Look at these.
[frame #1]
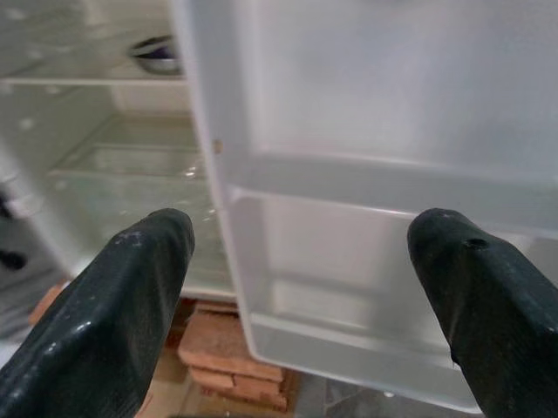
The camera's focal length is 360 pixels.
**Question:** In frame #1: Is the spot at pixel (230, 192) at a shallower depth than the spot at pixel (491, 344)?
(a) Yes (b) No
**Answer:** b

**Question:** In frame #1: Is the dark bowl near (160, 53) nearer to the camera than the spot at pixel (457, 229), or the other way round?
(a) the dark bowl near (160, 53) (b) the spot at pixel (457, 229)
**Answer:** b

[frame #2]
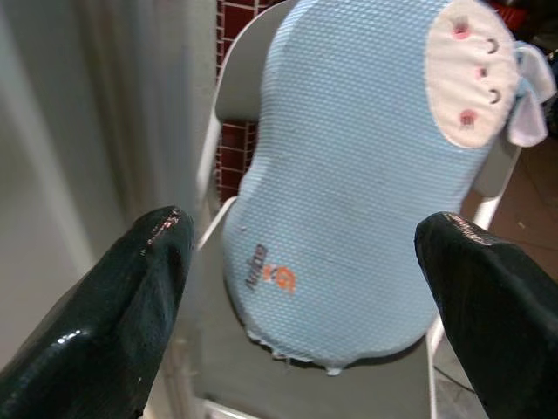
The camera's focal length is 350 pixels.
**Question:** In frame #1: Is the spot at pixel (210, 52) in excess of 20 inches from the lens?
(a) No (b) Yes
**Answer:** a

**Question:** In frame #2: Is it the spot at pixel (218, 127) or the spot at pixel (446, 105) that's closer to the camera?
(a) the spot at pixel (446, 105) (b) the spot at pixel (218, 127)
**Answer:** a

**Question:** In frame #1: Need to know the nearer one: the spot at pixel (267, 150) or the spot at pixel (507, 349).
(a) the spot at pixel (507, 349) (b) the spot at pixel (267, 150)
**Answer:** a

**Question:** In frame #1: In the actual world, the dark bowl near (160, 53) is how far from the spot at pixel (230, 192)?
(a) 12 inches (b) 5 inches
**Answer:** a

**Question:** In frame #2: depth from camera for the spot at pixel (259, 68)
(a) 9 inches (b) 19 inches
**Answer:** b

